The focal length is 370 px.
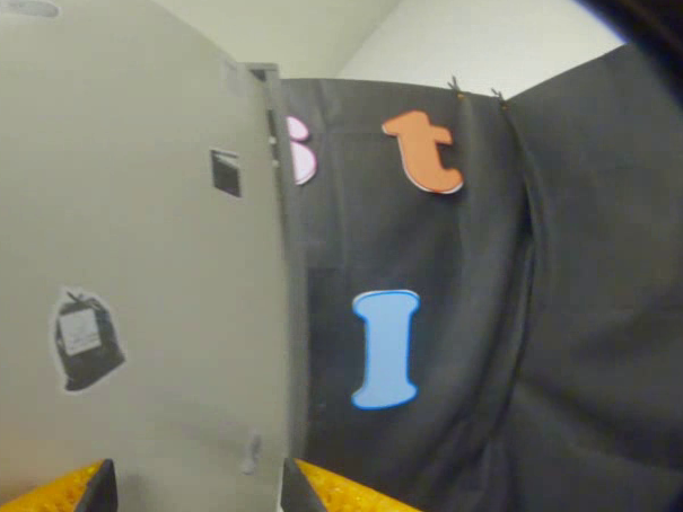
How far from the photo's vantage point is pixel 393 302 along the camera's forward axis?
31.25 inches

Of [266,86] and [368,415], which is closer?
[266,86]

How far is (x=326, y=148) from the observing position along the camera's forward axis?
82.9 centimetres

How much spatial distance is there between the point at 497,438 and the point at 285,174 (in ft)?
3.01

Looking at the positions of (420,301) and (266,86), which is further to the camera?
(420,301)

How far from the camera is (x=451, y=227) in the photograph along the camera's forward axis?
829 mm

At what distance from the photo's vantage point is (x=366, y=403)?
29.99 inches

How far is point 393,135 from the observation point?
84.9cm

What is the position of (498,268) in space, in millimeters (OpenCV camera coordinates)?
(375, 16, 819)

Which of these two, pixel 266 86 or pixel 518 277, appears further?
pixel 518 277

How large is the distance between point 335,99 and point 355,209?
332mm

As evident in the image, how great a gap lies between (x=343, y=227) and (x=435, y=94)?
20.56 inches

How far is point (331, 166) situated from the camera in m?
0.82

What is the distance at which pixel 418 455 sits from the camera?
0.77 m

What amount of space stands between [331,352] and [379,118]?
635 millimetres

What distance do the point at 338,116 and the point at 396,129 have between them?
142 mm

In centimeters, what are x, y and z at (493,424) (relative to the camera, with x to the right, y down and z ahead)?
(43.7, 45.0, 81.5)

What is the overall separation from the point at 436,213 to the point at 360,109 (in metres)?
0.33

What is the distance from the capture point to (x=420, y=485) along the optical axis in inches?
30.17

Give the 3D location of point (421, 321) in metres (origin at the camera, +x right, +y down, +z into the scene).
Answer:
(0.182, 0.155, 0.796)

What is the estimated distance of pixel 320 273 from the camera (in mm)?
785
